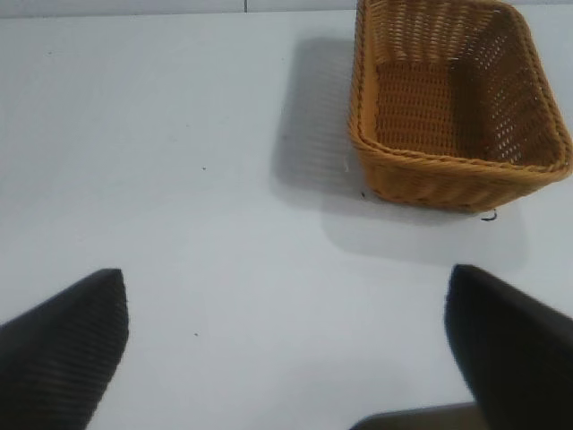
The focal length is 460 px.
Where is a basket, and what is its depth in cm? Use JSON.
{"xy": [457, 125], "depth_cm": 52.0}
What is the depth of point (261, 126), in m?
0.527
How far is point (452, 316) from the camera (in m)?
0.121
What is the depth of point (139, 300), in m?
0.392
